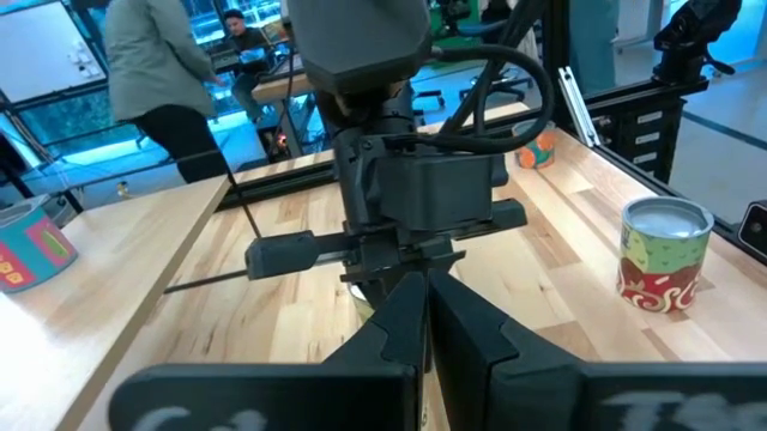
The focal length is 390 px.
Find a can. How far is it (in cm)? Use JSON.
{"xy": [666, 222], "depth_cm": 34.1}
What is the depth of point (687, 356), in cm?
31.2
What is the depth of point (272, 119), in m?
2.683
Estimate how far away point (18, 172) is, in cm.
348.9
